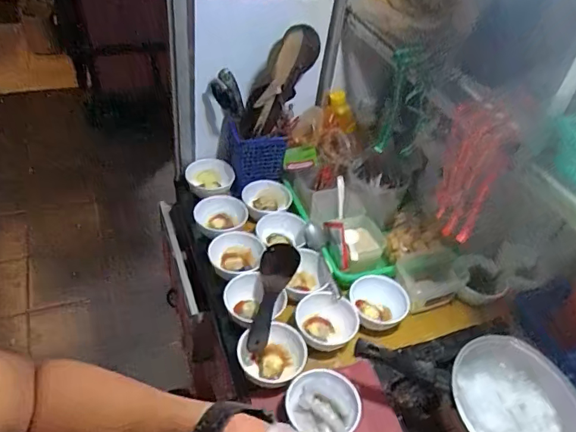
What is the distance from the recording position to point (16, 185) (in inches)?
39.05

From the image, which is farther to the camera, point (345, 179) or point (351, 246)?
point (345, 179)

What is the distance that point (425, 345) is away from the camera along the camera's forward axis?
73.4 centimetres

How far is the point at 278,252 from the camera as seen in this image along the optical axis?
753 millimetres

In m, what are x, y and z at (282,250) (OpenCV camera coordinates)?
(-0.009, 0.056, 0.755)

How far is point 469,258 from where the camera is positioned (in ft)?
2.693

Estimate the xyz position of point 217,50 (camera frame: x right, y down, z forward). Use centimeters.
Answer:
(-14.6, -34.4, 97.2)

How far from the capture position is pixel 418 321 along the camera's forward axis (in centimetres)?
75.9

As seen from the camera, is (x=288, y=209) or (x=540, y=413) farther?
(x=288, y=209)

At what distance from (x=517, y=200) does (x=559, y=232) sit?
0.308 ft

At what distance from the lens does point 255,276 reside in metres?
0.729

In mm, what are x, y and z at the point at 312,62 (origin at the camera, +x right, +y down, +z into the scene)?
(43, -270, 820)

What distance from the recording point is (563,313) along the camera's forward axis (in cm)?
72.5

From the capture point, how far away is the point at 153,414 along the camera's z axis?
1.171 ft

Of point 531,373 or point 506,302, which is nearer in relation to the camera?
point 531,373

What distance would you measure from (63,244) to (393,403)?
2.837 feet

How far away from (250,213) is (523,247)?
48.4cm

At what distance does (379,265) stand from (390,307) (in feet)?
0.250

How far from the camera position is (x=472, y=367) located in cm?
63.6

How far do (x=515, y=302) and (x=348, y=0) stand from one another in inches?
23.60

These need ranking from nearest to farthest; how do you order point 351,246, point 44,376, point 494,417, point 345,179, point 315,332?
point 44,376 < point 494,417 < point 315,332 < point 351,246 < point 345,179

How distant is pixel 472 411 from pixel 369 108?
0.578 m

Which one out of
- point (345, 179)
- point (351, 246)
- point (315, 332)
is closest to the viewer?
point (315, 332)
